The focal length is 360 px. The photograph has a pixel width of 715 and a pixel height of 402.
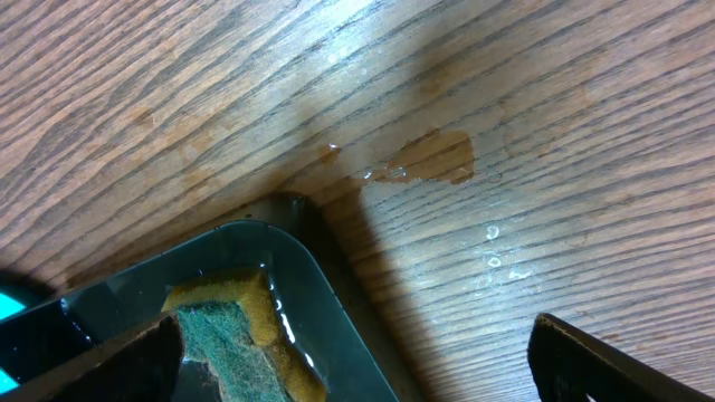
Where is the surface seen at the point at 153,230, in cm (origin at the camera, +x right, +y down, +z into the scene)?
(-10.5, 1.6, 18.9)

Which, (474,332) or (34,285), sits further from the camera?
(34,285)

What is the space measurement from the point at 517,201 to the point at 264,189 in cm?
11.4

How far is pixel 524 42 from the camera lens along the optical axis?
0.432 feet

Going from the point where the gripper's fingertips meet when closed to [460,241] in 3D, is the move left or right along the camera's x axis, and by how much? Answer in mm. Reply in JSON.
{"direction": "right", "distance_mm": 50}

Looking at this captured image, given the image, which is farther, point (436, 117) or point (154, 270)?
point (154, 270)

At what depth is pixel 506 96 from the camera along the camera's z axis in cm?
14.0

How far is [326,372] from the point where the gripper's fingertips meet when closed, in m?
0.133

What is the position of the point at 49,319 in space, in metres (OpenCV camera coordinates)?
(-0.172, 0.068, 0.203)

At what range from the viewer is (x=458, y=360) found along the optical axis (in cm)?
19.9

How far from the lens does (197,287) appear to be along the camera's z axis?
0.172 m

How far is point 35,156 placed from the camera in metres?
0.179

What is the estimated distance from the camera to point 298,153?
0.161m

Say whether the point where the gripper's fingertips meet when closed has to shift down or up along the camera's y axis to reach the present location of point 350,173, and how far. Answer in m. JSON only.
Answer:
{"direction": "up", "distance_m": 0.046}

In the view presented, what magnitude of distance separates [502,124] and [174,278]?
174mm

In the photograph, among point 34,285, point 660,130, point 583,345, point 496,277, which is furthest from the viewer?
point 34,285

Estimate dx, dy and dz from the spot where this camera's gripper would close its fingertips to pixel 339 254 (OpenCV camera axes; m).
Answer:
(-0.007, -0.008, 0.082)

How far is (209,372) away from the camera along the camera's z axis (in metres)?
0.184

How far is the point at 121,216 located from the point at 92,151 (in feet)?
0.116

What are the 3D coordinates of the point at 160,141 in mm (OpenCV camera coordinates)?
(-90, -27, 167)

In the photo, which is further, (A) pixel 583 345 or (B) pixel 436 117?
(B) pixel 436 117

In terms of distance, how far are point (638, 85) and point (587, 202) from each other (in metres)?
0.049

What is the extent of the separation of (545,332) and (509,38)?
10.2 centimetres

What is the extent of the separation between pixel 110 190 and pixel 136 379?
0.450ft

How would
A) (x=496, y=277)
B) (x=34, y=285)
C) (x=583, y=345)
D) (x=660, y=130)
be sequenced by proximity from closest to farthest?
1. (x=583, y=345)
2. (x=660, y=130)
3. (x=496, y=277)
4. (x=34, y=285)

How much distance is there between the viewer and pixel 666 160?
142 millimetres

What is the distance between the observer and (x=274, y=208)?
16.0 cm
